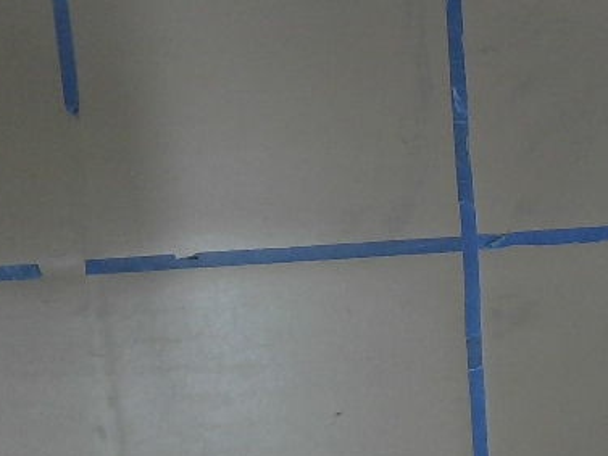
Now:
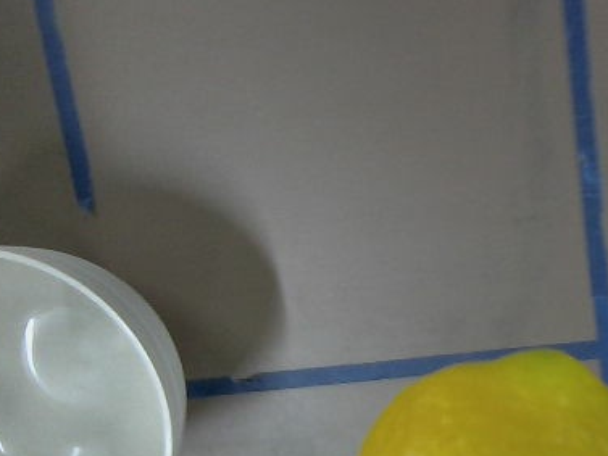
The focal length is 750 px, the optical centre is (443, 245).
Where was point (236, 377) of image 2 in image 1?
[180, 255]
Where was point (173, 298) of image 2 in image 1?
[134, 188]
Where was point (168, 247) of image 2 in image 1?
[134, 146]
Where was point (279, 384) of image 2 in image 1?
[214, 262]
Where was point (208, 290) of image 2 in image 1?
[163, 183]
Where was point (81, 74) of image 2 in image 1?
[77, 8]
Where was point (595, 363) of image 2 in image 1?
[460, 254]
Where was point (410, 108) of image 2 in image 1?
[327, 48]
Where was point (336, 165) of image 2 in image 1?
[268, 88]
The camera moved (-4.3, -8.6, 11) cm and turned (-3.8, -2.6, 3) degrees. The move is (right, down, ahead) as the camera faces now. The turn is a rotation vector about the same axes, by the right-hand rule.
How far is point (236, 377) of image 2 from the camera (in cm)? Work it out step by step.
In image 1: (180, 255)
Lens distortion: small
Without the rotation = (180, 255) rotated by (3.8, 2.6, -3) degrees = (217, 218)
Parallax in y = 218 - 377 = -159 px
Pixels from centre = 218 - 245 = -27 px
Depth = (focal length × move down - pixels from centre × move ahead) / parallax = (750 × (-8.6) - (-27) × 11) / (-159) = (-6450 - (-297)) / (-159) = -6153 / (-159) = 38.7 cm
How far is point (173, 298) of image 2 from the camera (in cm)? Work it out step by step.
In image 1: (134, 188)
Lens distortion: small
Without the rotation = (134, 188) rotated by (3.8, 2.6, -3) degrees = (167, 154)
Parallax in y = 154 - 298 = -144 px
Pixels from centre = 154 - 245 = -91 px
Depth = (focal length × move down - pixels from centre × move ahead) / parallax = (750 × (-8.6) - (-91) × 11) / (-144) = (-6450 - (-1001)) / (-144) = -5449 / (-144) = 37.8 cm
